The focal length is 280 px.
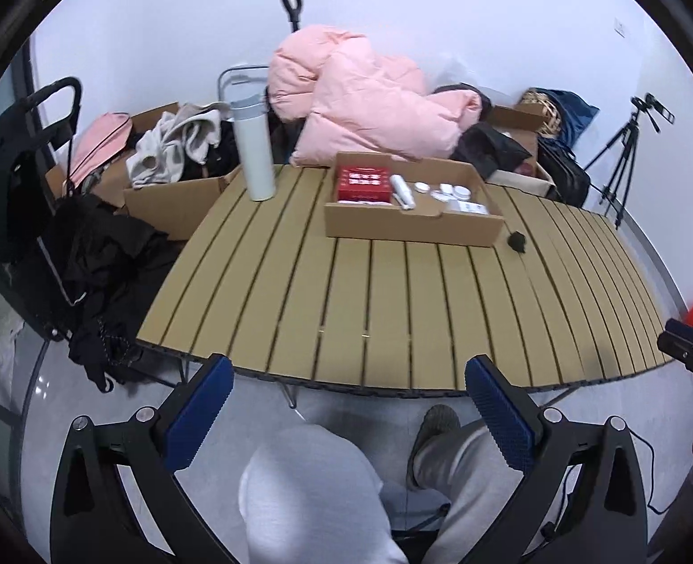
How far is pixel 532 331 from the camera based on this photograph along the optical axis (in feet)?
1.135

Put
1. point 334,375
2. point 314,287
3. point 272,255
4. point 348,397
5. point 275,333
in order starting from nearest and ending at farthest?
point 334,375 < point 275,333 < point 314,287 < point 272,255 < point 348,397

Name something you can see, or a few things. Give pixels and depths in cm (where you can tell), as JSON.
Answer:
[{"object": "black cart", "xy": [37, 180]}, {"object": "white bottle", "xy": [402, 191], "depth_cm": 52.3}, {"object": "pink jacket", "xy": [364, 113], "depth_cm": 51.9}, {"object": "white packet", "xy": [471, 207]}, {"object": "slatted table", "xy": [395, 305], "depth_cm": 38.0}, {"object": "tripod", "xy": [627, 139]}]

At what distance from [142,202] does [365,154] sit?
0.664m

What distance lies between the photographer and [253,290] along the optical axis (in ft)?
1.294

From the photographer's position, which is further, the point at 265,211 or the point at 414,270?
the point at 265,211

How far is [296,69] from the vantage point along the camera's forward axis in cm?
57.5

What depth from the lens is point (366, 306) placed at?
38.0 centimetres

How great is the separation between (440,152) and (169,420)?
0.686 meters

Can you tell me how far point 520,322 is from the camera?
357mm

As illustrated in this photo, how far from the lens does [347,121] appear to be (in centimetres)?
53.3

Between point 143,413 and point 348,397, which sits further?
point 348,397

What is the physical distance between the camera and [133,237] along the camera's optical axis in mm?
568

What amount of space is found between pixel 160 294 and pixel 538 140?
1195 mm

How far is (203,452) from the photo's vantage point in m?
0.610

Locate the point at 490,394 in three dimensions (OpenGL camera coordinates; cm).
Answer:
(5.0, -3.9, -8.1)

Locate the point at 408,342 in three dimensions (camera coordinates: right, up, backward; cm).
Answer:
(8.0, -7.8, -34.4)

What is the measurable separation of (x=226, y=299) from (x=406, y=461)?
632 mm
